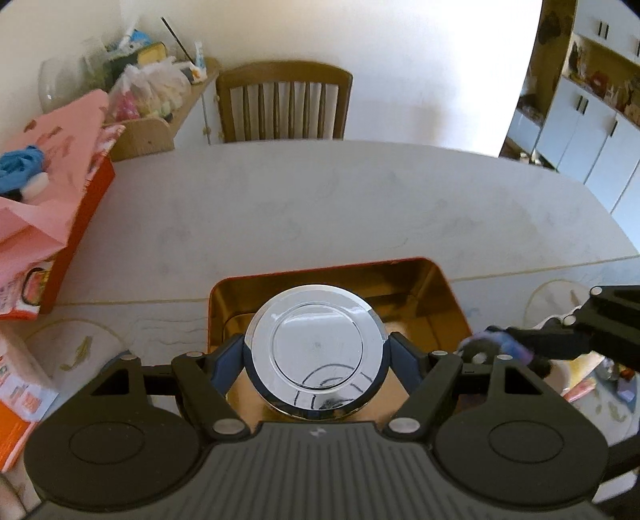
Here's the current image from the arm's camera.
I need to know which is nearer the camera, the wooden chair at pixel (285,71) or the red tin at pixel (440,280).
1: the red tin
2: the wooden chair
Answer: 1
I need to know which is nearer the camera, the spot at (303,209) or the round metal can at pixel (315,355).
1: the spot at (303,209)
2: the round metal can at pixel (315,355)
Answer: 2
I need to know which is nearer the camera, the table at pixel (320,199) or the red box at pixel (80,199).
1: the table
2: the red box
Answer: 2
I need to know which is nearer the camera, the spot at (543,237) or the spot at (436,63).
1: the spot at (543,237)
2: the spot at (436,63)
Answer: 1
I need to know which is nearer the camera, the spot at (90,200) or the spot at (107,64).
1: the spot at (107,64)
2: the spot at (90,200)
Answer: 2
